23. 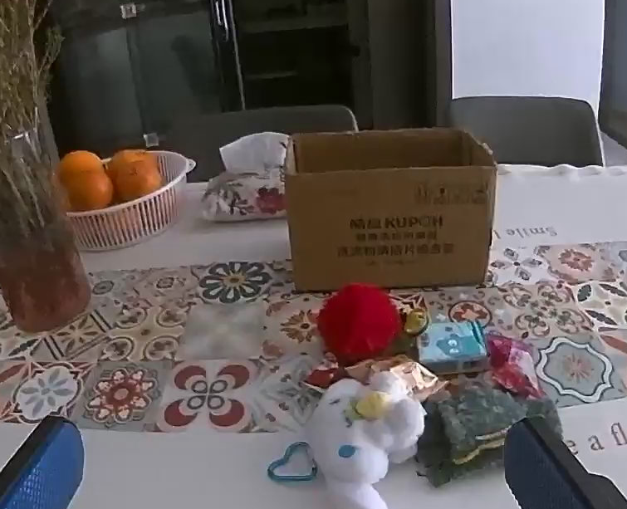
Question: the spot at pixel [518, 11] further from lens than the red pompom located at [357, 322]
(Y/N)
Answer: Y.

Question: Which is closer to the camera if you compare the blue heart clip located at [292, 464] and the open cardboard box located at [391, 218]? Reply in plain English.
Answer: It's the blue heart clip.

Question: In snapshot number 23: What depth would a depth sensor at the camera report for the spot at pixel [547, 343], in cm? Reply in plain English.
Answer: Depth: 50cm.

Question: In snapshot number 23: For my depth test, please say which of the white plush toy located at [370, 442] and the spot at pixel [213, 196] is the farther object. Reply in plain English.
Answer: The spot at pixel [213, 196] lies farther out.

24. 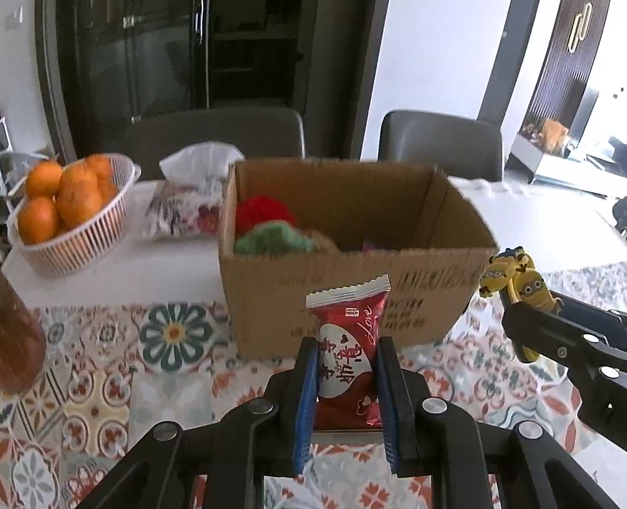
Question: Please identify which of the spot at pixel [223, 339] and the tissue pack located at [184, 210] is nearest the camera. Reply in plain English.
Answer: The spot at pixel [223, 339] is closer to the camera.

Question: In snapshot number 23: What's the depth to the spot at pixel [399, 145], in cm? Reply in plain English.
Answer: The spot at pixel [399, 145] sits about 66cm away.

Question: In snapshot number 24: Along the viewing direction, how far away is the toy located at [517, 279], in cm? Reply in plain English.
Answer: It's 13cm away.

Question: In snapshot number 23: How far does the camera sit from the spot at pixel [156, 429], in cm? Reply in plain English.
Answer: It's roughly 44cm from the lens.

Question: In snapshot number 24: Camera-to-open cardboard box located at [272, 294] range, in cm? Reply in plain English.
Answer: Depth: 24cm.

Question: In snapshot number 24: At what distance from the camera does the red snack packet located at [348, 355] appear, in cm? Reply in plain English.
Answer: Around 11cm.

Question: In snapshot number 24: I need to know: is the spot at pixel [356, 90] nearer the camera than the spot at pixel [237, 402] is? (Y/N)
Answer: N.

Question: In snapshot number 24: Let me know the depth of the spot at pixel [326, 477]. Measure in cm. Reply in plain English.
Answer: Looks like 24cm.

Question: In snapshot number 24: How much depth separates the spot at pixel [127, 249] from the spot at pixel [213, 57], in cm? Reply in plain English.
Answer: I'd say 77cm.

